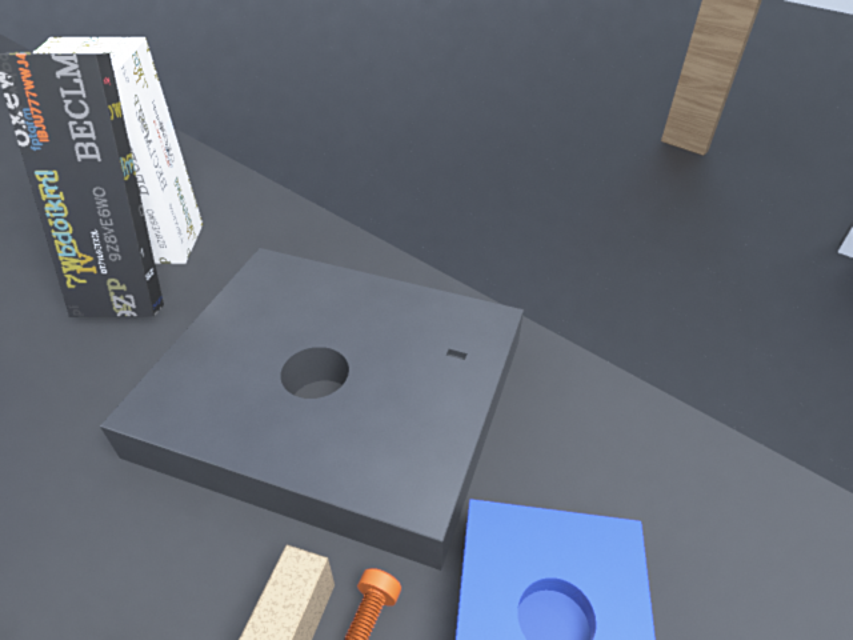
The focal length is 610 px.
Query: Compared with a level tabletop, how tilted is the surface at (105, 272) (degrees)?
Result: 72°
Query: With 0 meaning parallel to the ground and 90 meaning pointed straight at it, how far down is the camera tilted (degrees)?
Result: 44°
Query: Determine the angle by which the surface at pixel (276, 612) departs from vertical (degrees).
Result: 90°
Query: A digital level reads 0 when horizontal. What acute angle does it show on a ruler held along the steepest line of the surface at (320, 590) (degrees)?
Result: 89°
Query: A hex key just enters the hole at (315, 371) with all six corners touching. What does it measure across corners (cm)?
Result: 4 cm
